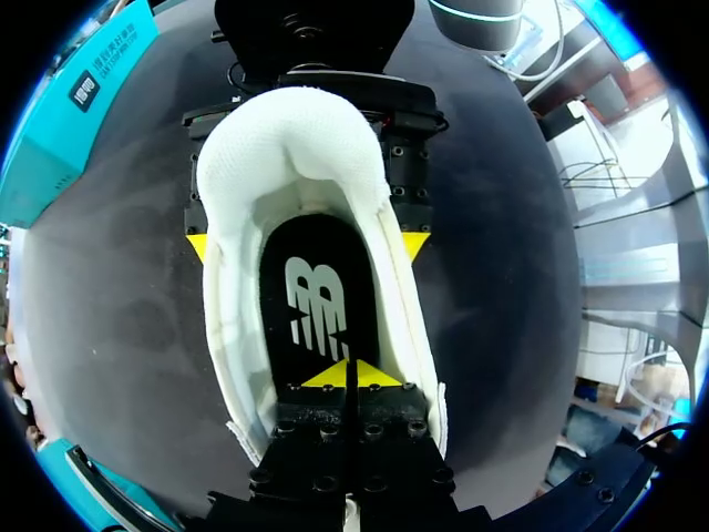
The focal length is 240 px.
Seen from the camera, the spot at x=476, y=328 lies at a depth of 17.7 centimeters.
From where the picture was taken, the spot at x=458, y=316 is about 17.5 centimeters away.
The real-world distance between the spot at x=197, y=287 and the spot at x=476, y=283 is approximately 22.1 centimeters.
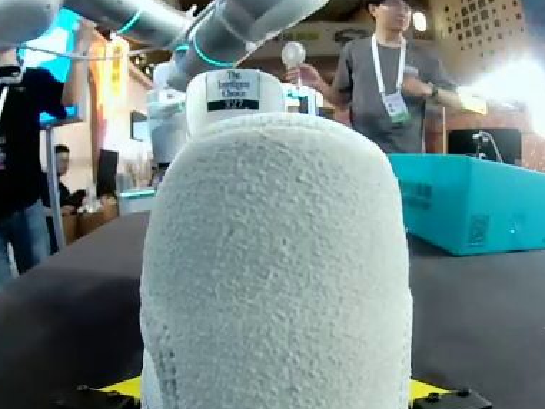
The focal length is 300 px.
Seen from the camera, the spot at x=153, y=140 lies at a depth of 189.9 centimeters.
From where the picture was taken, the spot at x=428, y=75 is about 107.0 centimeters away.
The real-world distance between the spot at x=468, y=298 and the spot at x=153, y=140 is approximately 200.1 centimeters.
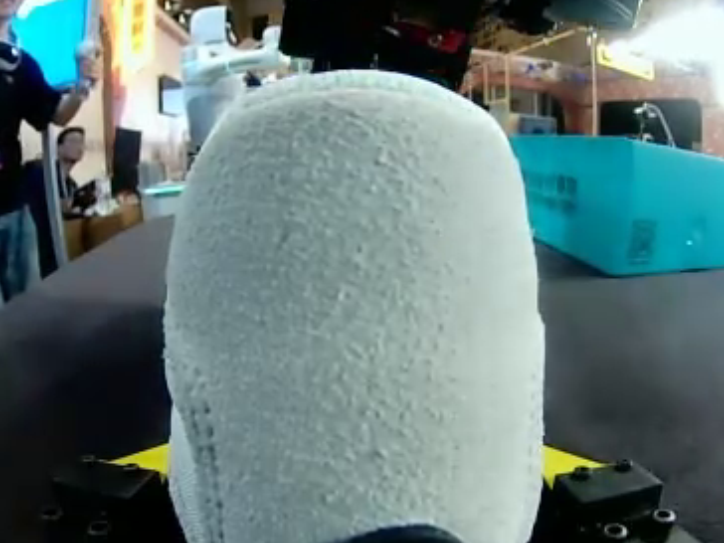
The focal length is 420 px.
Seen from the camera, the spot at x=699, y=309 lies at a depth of 28.4 centimeters.
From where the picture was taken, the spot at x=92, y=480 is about 6.7 centimeters away.
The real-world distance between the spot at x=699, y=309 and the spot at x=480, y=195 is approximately 36.1 centimeters.
